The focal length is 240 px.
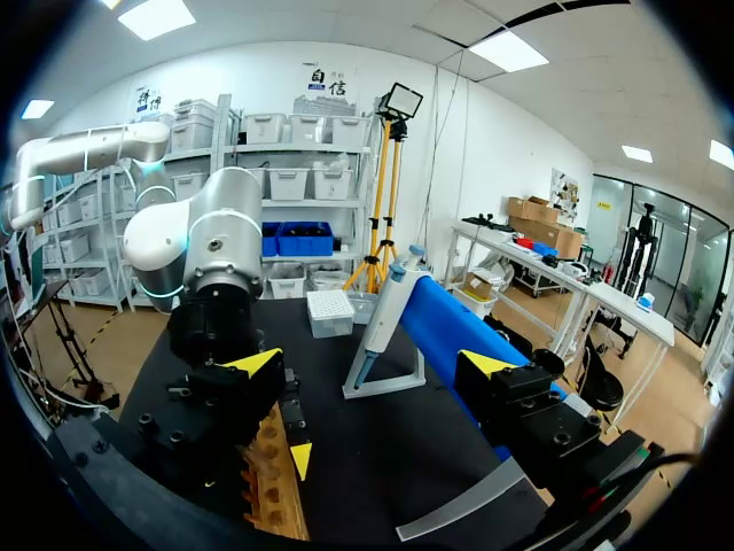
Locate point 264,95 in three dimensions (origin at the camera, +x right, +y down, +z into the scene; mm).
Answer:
(-1006, -1612, 1674)

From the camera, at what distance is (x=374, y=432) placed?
33.4 centimetres

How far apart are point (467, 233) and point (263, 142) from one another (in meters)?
1.967

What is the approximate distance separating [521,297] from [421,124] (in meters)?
2.362

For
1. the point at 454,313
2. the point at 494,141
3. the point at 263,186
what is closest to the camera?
the point at 454,313

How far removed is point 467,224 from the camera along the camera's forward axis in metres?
2.228

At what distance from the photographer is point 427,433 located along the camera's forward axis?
13.07 inches

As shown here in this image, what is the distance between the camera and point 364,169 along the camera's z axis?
6.507 feet

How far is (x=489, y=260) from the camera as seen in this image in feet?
9.839

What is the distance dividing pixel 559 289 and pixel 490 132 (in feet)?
8.103

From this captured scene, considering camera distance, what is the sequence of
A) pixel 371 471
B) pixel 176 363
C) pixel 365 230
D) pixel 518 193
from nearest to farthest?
1. pixel 371 471
2. pixel 176 363
3. pixel 365 230
4. pixel 518 193

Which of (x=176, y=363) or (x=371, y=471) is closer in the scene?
(x=371, y=471)

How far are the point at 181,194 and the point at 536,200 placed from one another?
166.82 inches

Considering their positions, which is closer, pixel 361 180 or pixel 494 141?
pixel 361 180

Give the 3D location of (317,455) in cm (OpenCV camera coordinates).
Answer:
(-8.3, 28.5, 28.1)

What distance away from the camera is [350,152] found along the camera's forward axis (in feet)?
5.399

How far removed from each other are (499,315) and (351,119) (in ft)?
7.343

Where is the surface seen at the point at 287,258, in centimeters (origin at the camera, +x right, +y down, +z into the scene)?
(-63.4, -7.1, 173.9)

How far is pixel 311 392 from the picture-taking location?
1.332 feet

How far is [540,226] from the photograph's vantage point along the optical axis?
2471 millimetres

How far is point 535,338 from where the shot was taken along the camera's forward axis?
5.962ft

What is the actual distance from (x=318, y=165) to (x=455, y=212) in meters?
1.795

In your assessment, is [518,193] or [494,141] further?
[518,193]
